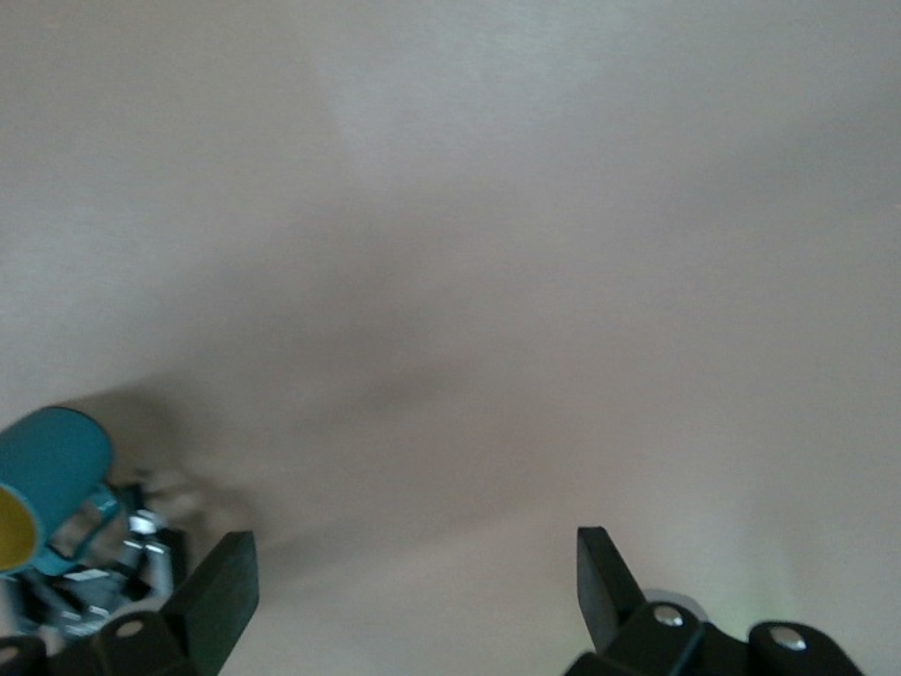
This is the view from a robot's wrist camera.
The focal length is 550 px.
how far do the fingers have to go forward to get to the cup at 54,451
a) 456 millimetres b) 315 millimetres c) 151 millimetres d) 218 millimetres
d
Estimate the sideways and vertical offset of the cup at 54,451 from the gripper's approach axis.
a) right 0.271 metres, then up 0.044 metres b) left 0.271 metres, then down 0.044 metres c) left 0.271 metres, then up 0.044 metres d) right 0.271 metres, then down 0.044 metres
b
